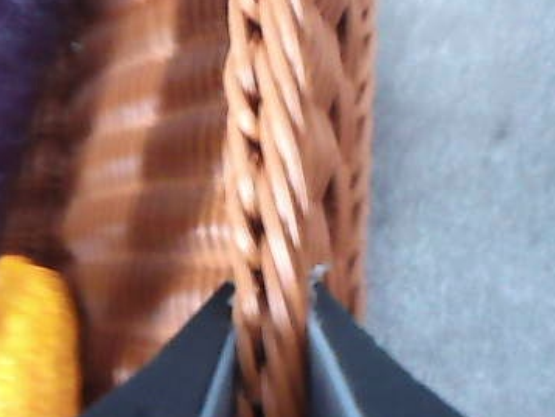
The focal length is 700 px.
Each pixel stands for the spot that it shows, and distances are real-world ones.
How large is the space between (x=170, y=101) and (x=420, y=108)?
9.0 cm

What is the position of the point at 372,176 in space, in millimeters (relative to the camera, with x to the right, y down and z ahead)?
(35, -12, 257)

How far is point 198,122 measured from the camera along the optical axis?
0.226 m

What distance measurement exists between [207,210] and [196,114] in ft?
0.116

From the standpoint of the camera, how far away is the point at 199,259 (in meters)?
0.208

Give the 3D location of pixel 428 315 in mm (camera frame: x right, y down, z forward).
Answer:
(51, 36, 239)

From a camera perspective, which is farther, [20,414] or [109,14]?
[109,14]

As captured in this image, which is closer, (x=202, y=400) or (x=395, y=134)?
(x=202, y=400)

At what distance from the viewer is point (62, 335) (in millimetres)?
227

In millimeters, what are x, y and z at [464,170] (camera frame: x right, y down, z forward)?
(64, -13, 241)

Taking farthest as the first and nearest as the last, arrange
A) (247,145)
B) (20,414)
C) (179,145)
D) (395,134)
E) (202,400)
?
(395,134) → (179,145) → (20,414) → (247,145) → (202,400)

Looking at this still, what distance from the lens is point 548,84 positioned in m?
0.232

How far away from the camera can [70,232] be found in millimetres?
261

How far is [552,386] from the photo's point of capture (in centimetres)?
21.7

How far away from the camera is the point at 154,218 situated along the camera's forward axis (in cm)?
23.0

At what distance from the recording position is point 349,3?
15.9 cm

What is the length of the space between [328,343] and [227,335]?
0.050 feet

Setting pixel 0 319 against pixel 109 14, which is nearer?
pixel 0 319

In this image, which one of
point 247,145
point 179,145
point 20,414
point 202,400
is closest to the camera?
point 202,400

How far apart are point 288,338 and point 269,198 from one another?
0.022m

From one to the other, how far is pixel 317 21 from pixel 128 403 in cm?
7.9

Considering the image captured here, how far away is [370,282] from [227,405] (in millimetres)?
149

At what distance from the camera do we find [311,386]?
0.119 metres
